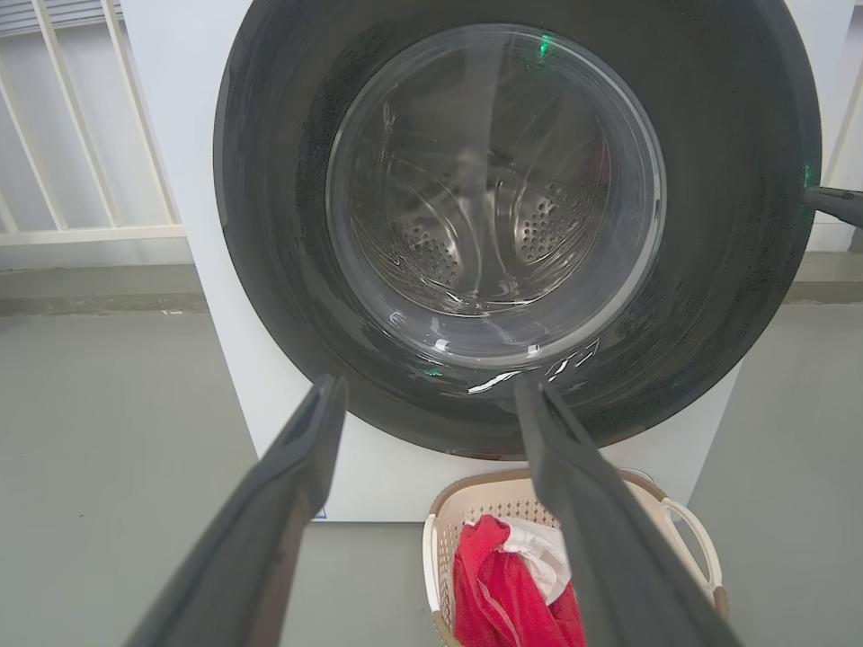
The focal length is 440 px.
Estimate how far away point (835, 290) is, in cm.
122.6
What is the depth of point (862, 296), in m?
1.218
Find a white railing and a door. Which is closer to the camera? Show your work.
White railing: pixel (34, 234), depth ≈ 121.5 cm
Door: pixel (717, 180), depth ≈ 35.4 cm
Compare the depths: 35.4 < 121.5
Closer: door
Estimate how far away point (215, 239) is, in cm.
44.7
